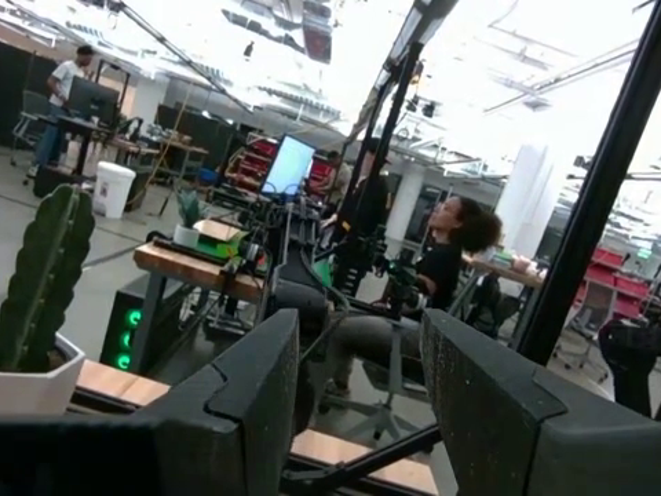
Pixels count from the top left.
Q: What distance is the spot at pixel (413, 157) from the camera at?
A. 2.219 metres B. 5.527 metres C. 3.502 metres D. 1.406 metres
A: B.
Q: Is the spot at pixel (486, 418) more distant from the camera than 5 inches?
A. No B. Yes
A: A.
